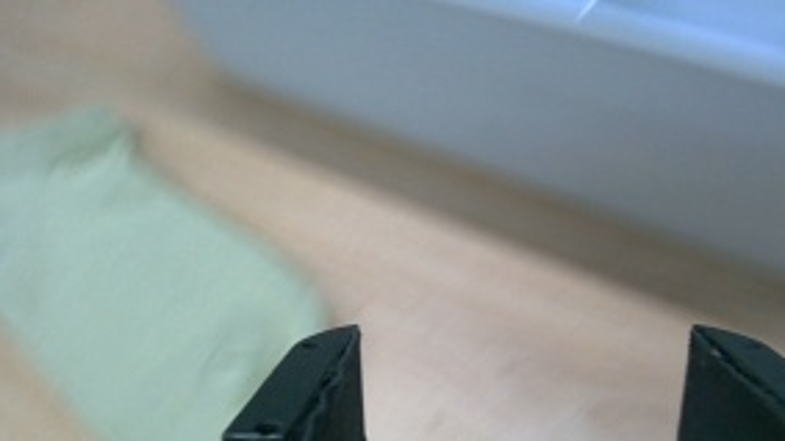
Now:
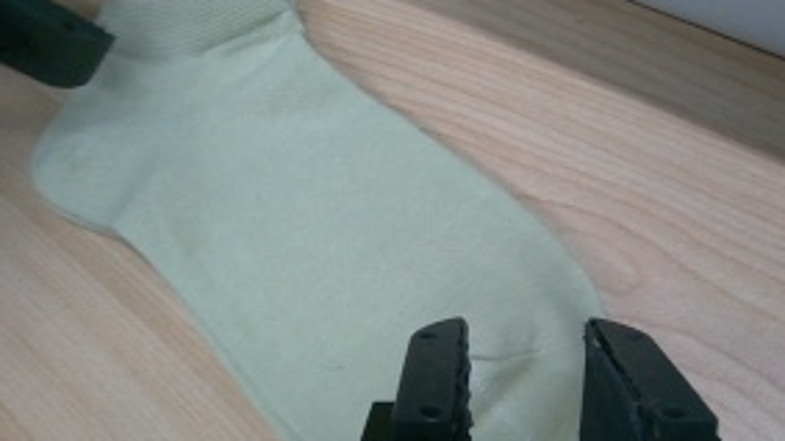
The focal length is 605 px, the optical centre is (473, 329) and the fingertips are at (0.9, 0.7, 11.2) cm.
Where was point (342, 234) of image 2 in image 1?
[157, 288]
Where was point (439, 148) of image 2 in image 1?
[227, 227]
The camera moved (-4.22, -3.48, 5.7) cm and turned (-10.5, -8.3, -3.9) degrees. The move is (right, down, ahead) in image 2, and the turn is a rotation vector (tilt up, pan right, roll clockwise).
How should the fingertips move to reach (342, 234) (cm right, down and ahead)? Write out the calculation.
Match in image 1: (157, 288)
Lens distortion: small
Without the rotation = (157, 288) rotated by (10.5, 8.3, 3.9) degrees = (261, 162)
Shift in x = 261 - 342 = -81 px
Pixels from centre = 261 - 473 = -212 px
Depth = (focal length × move right - pixels from centre × move ahead) / shift = (605 × (-4.22) - (-212) × 5.7) / (-81) = (-2553.1 - (-1208.4)) / (-81) = -1344.7 / (-81) = 16.6 cm
Right of the camera = (x - centre x) × depth / focal length = (342 - 473) × 16.6 / 605 = -3.6 cm
Down from the camera = (y - centre y) × depth / focal length = (234 - 329) × 16.6 / 605 = -2.6 cm
Offset = (right, down, depth) - fingertips = (-3.6, -2.6, 16.6) - (0.9, 0.7, 11.2) = (-4.5, -3.3, 5.4) cm
Is that point where the fingertips would close? no
